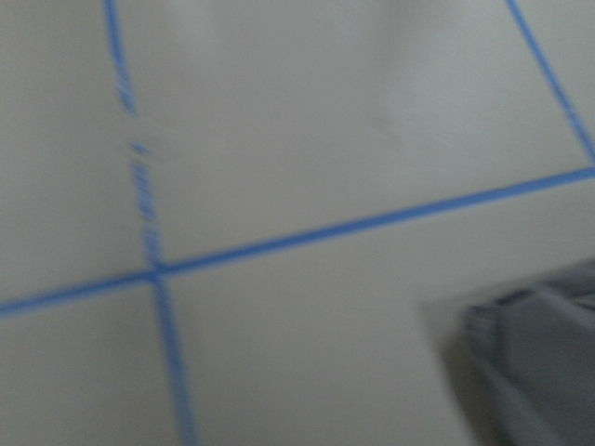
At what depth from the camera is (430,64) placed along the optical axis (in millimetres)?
417

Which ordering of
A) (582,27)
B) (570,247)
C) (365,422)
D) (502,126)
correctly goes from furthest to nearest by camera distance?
(582,27), (502,126), (570,247), (365,422)

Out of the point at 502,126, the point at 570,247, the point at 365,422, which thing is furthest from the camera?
the point at 502,126

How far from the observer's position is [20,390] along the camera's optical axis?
323mm

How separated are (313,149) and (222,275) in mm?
137

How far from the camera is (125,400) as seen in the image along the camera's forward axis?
322 millimetres

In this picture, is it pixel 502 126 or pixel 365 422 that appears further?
pixel 502 126

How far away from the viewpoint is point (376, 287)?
1.148 ft

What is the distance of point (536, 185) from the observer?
0.379 metres

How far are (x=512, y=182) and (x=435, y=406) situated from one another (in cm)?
20.1

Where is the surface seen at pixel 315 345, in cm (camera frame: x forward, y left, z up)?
(33.6, -1.4, -9.3)

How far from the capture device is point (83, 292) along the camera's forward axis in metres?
0.345

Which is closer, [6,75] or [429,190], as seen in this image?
[429,190]

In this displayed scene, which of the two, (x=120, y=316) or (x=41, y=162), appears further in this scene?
(x=41, y=162)

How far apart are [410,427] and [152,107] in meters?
0.346

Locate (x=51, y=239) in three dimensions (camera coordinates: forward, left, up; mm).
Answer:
(358, 204, -11)

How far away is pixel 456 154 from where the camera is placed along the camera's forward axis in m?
0.388

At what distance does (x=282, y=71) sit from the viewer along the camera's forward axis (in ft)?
1.350

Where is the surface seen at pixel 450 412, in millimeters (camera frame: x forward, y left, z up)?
(323, -114, -140)

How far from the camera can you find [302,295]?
1.140ft

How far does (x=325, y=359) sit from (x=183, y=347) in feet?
0.361

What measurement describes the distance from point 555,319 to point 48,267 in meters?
0.409

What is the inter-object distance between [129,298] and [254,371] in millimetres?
115
